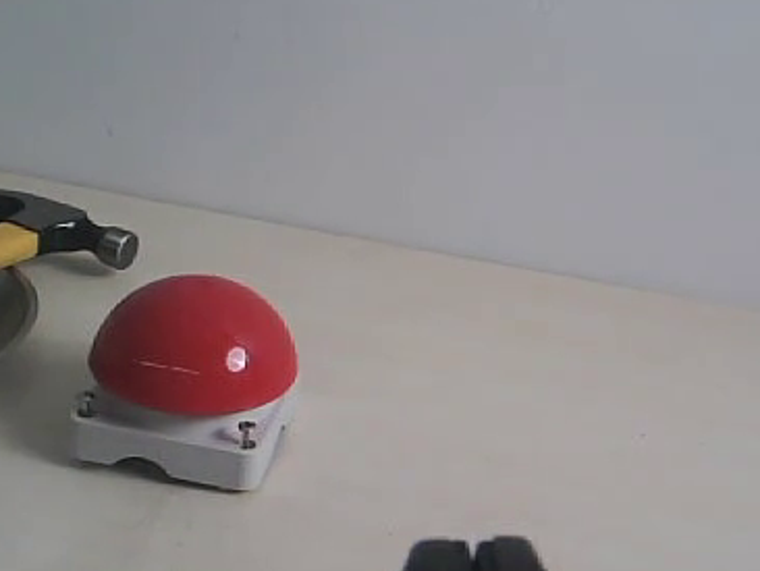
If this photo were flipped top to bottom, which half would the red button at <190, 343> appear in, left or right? left
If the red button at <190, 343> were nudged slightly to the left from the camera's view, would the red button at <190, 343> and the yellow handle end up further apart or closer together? closer together
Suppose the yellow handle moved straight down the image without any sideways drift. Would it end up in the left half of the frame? yes
